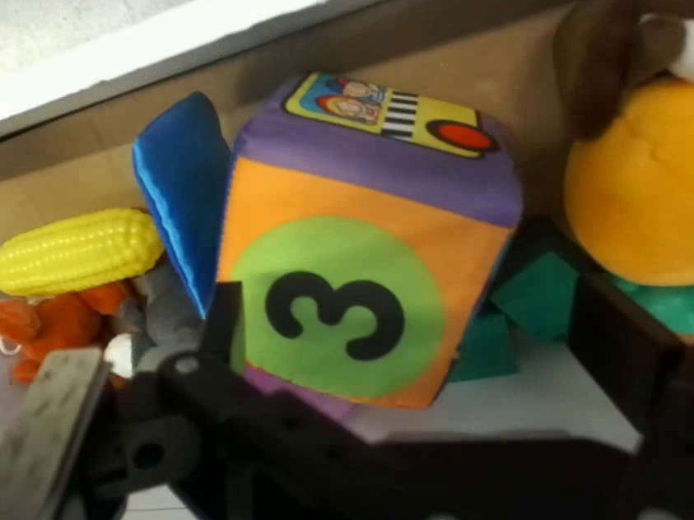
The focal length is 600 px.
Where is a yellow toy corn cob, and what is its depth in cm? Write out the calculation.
Position in the image: (73, 252)
Edge pixels: (64, 220), (83, 290)
Size in the image = √((83 − 64)² + (290 − 220)²) = 73 px
Actual size ≈ 3.2 cm
Distance from the camera = focal length × actual size ÷ size in the image = 600 × 3.2 ÷ 73 = 26.3 cm
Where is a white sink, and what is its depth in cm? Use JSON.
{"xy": [135, 60], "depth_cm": 17.7}
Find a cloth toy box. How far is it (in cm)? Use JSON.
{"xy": [356, 266], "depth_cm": 17.0}
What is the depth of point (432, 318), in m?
0.172
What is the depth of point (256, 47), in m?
0.237
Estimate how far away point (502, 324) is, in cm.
22.7
